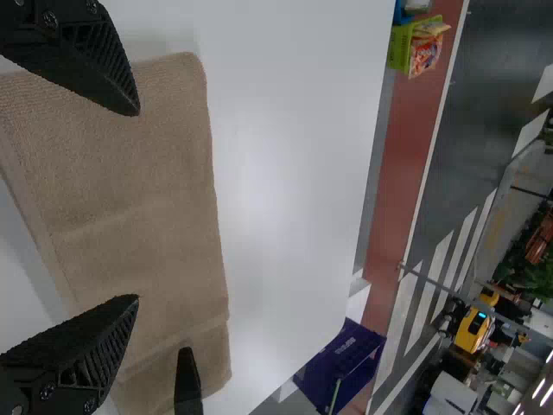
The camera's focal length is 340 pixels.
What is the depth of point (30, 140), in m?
0.253
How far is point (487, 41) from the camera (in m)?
3.077
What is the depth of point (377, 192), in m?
2.583
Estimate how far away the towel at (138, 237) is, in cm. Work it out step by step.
True span ≈ 17.7 cm
Edge pixels: (39, 247), (218, 229)
Apparent span = √((218 − 39)² + (247 − 229)²) = 180 px
Depth = focal length × true span / apparent span = 340 × 17.7 / 180 = 33.4 cm
